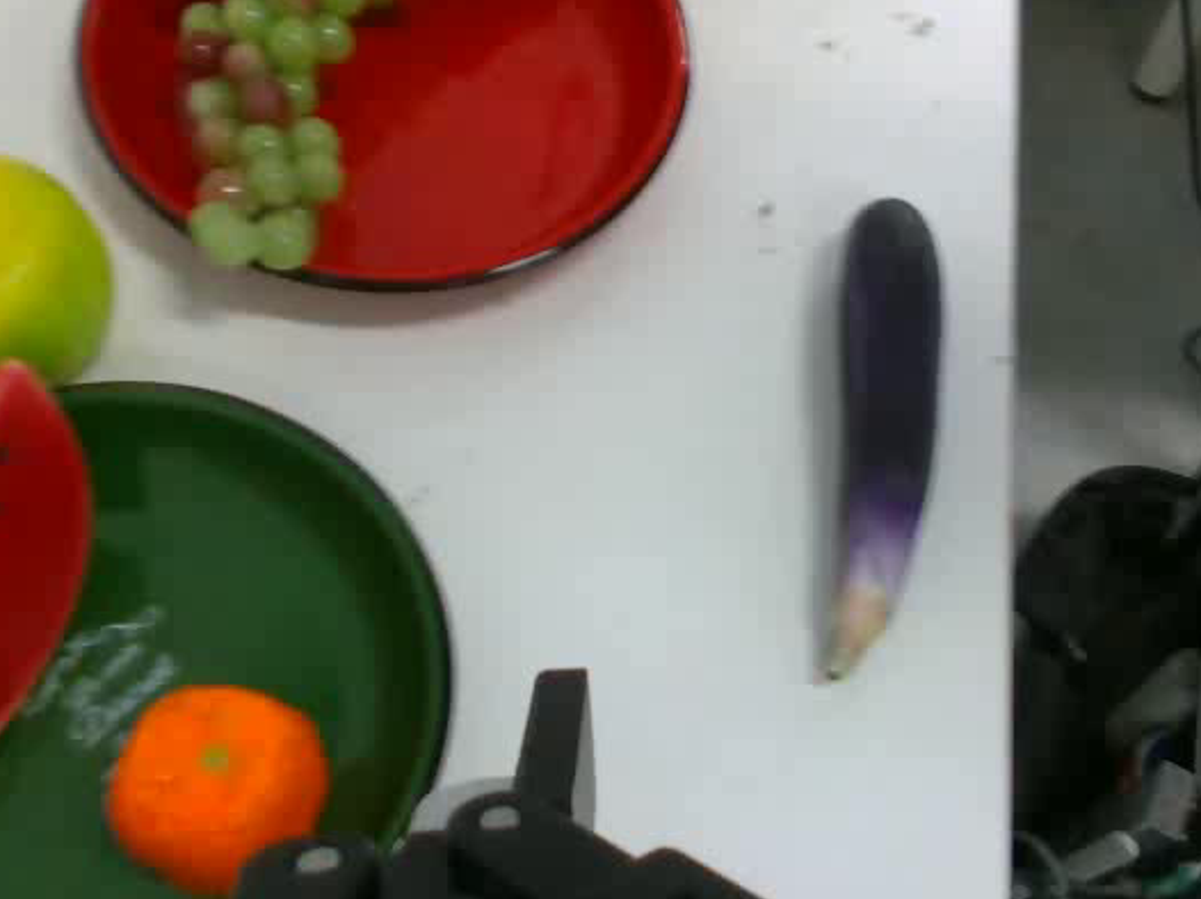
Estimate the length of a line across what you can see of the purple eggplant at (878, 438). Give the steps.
Actual size ≈ 3.2 cm
Edge pixels: (845, 437), (932, 440)
Size in the image = √((932 − 845)² + (440 − 437)²) = 87 px
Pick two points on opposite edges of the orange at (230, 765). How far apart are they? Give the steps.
Actual size ≈ 6.1 cm
Edge pixels: (173, 880), (265, 697)
Size in the image = √((265 − 173)² + (880 − 697)²) = 205 px
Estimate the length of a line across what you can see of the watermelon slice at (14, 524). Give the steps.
Actual size ≈ 11.3 cm
Edge pixels: (14, 363), (14, 713)
Size in the image = 713 − 363 = 350 px
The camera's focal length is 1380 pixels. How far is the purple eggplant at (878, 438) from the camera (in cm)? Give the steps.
Distance from the camera = focal length × actual size ÷ size in the image = 1380 × 3.2 ÷ 87 = 50.8 cm
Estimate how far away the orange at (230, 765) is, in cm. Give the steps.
Distance from the camera = focal length × actual size ÷ size in the image = 1380 × 6.1 ÷ 205 = 41.1 cm
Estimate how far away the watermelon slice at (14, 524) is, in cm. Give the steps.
Distance from the camera = focal length × actual size ÷ size in the image = 1380 × 11.3 ÷ 350 = 44.6 cm
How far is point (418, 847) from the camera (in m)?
0.137
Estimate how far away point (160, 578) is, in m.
0.482
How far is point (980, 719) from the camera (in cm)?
50.3
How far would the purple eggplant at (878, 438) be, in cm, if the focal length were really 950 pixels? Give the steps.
Distance from the camera = focal length × actual size ÷ size in the image = 950 × 3.2 ÷ 87 = 34.9 cm
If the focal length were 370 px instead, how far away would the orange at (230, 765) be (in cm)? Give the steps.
Distance from the camera = focal length × actual size ÷ size in the image = 370 × 6.1 ÷ 205 = 11.0 cm
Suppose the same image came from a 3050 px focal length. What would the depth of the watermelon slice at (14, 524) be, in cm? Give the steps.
Distance from the camera = focal length × actual size ÷ size in the image = 3050 × 11.3 ÷ 350 = 98.5 cm
